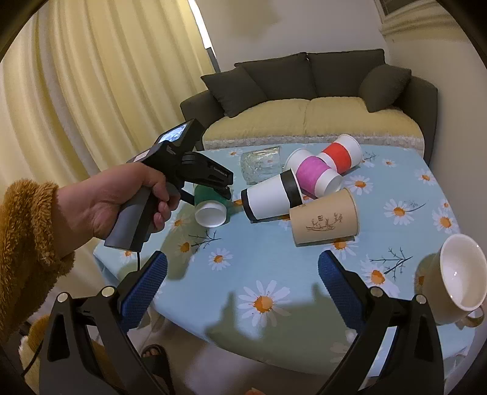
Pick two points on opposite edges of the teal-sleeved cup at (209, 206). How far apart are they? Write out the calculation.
Actual size ~ 5.5 cm
Edge pixels: (194, 205), (226, 209)
Size in pixels = sqrt((226 - 194)**2 + (209 - 205)**2) = 32 px
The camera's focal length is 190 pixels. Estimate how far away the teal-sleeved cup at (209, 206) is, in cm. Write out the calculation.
Distance from the camera = focal length * actual size / size in pixels = 190 * 5.5 / 32 = 32.7 cm
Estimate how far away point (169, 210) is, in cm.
22.5
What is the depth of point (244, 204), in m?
0.295
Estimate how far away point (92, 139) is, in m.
0.658
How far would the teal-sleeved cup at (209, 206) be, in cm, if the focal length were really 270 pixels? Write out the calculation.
Distance from the camera = focal length * actual size / size in pixels = 270 * 5.5 / 32 = 46.4 cm
